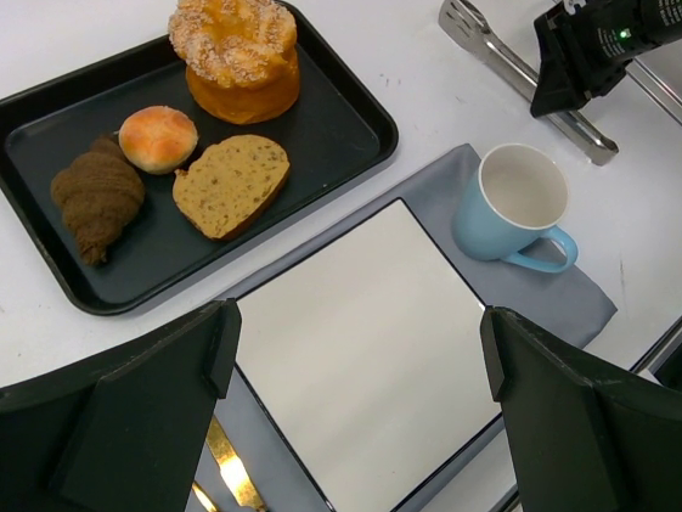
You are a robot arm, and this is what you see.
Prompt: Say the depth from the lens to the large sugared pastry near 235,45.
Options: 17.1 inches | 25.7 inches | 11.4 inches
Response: 17.1 inches

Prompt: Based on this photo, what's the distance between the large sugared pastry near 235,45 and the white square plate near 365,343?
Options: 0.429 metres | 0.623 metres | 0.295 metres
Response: 0.295 metres

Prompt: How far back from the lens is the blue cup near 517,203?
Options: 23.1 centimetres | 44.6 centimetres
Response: 44.6 centimetres

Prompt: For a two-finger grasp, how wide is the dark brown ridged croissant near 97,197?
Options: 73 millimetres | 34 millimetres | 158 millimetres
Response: 73 millimetres

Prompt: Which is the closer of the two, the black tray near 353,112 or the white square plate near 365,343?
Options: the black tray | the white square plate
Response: the white square plate

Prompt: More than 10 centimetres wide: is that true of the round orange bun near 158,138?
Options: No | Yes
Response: No

